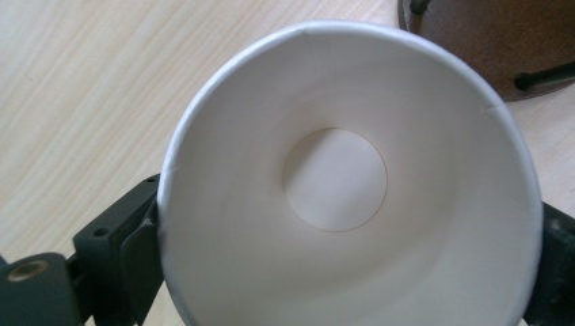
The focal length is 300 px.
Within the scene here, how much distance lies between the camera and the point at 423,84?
2.68 inches

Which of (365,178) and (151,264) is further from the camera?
(365,178)

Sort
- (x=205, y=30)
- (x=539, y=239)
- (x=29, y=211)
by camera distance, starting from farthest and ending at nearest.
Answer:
(x=29, y=211) → (x=205, y=30) → (x=539, y=239)

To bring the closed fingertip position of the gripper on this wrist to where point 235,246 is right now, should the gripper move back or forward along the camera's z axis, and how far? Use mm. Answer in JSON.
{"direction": "back", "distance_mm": 22}

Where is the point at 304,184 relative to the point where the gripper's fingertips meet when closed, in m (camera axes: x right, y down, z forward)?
(-0.001, 0.004, 0.045)

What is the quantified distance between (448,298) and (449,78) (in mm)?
51

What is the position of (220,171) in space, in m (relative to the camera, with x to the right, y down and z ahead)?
(-0.019, 0.002, 0.085)

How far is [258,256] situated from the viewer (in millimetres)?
98

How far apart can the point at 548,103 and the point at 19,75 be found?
0.33 meters

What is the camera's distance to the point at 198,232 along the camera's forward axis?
0.08 m

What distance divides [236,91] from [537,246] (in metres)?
0.07

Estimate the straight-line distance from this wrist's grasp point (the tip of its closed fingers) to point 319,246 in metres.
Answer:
0.03

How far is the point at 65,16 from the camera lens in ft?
0.63

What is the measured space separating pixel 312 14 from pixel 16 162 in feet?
0.74

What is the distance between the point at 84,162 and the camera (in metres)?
0.20

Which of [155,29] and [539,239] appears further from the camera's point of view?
[155,29]

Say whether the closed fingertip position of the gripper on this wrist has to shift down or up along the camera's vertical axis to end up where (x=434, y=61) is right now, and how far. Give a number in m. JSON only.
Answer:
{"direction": "up", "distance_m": 0.028}

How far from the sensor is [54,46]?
0.20m

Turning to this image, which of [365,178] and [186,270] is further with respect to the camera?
[365,178]

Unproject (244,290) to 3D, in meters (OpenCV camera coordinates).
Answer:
(-0.012, 0.037, 0.085)

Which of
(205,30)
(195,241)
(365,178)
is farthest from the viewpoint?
(205,30)

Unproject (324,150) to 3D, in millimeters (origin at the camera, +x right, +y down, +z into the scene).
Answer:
(19, -7, 152)

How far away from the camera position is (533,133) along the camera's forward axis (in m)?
0.16

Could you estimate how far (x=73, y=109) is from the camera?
0.640ft

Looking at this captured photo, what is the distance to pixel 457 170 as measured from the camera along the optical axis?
0.245 ft
